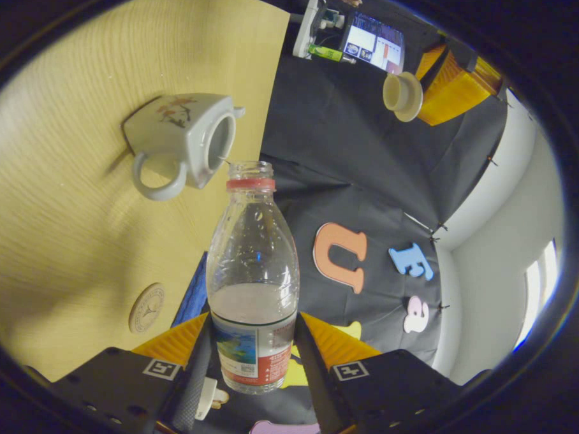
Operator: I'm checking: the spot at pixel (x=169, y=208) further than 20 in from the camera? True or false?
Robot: False.
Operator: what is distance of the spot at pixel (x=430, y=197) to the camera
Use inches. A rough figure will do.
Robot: Close to 49 in.
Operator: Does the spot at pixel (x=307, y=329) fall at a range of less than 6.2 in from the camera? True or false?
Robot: True.
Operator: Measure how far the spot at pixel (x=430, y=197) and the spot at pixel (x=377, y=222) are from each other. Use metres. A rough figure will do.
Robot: I'd say 0.55 m.
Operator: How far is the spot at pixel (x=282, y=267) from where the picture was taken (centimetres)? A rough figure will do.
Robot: It's 11 cm away.
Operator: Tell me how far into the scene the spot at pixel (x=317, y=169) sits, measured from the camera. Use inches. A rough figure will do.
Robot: Depth: 45 in.
